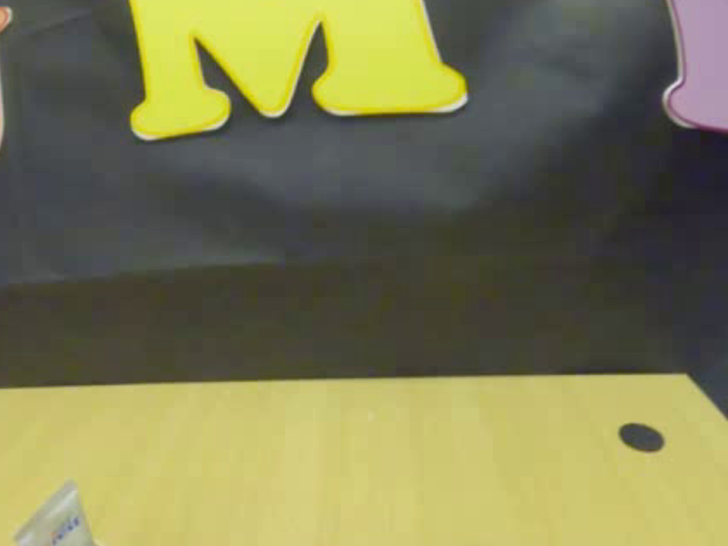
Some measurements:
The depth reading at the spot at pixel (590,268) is 0.605 metres.
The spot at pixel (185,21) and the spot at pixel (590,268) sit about 0.529 metres from each other.
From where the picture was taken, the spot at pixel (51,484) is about 0.442 metres away.
